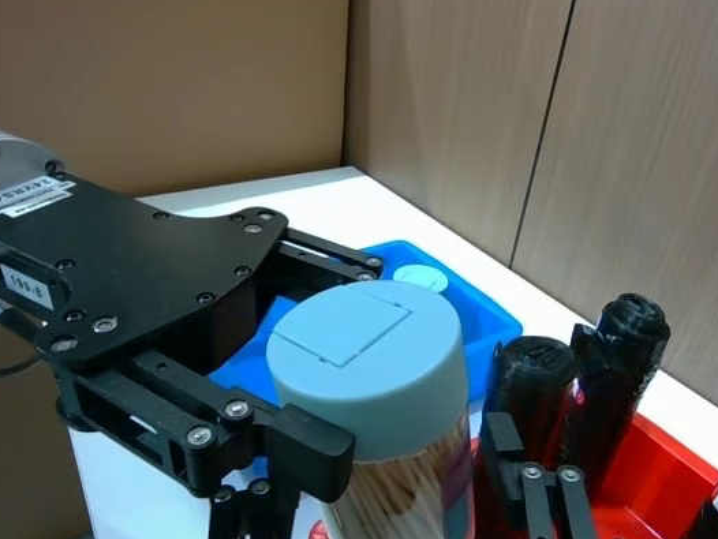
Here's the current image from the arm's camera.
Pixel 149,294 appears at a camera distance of 15 centimetres.
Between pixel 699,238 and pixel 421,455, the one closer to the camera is pixel 421,455.
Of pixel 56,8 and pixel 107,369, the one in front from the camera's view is pixel 107,369.
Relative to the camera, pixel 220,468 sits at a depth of 12 centimetres.
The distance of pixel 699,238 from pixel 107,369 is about 49 centimetres.
